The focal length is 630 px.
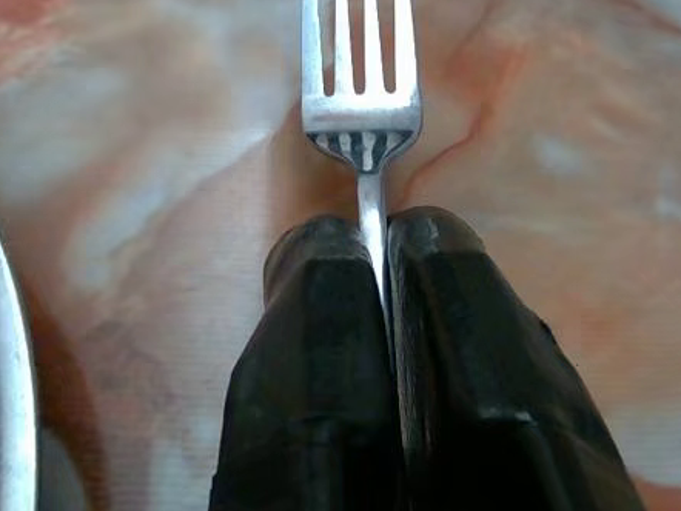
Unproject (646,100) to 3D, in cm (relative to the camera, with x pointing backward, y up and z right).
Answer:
(-16.6, 4.0, 7.9)

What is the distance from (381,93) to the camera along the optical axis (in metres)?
0.130

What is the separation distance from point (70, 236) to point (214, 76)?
53 millimetres

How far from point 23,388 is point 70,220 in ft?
0.168

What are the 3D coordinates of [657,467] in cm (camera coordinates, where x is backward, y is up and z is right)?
(-11.7, -3.8, 5.6)

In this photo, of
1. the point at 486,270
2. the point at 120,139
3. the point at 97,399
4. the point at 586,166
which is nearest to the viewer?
the point at 486,270

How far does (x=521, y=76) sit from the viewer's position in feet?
0.534

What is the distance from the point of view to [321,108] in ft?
0.421

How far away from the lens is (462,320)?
0.228 ft

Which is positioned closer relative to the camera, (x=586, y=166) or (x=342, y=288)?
(x=342, y=288)

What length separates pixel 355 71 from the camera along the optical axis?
138mm

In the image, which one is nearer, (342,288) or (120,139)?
(342,288)

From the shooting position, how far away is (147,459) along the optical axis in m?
0.100

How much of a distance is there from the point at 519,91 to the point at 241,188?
0.078 meters

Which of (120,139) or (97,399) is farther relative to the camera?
(120,139)

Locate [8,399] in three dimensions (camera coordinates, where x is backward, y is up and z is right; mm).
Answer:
(-75, -18, -42)

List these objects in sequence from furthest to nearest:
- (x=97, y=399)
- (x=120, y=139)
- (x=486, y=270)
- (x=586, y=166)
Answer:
(x=586, y=166) → (x=120, y=139) → (x=97, y=399) → (x=486, y=270)

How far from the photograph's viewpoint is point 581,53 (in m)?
0.172

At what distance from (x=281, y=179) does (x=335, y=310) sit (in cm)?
6.2

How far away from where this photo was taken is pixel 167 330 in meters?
0.112

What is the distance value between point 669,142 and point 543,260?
0.055 meters

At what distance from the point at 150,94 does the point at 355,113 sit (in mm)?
48

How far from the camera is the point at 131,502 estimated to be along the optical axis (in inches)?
3.82
